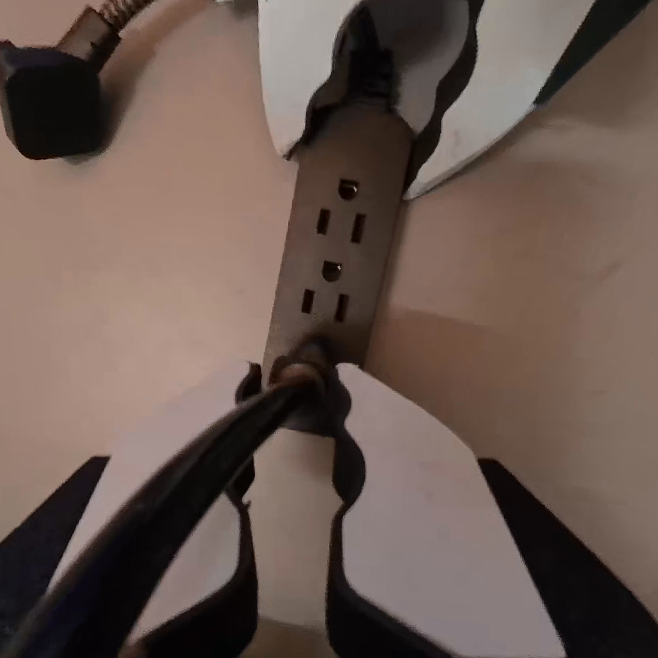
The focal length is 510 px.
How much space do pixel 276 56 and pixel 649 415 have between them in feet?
0.65

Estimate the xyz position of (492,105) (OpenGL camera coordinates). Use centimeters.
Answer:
(4.9, 6.5, -17.4)

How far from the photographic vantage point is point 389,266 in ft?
0.72

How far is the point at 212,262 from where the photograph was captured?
22.1cm

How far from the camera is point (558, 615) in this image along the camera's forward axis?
0.06 metres

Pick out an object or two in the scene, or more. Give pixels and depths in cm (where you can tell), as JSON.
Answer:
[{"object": "dark power strip", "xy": [338, 264], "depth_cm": 20.1}, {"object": "black plug", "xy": [305, 360]}]

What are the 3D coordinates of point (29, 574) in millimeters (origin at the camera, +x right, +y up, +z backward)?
(-42, -34, -64)

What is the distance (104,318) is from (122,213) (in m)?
0.04

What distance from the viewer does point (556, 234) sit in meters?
0.22

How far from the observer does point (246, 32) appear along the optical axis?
0.22 m

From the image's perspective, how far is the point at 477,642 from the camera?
6.0 cm

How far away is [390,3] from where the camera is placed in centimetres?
21.8

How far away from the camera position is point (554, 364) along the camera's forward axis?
0.22 meters
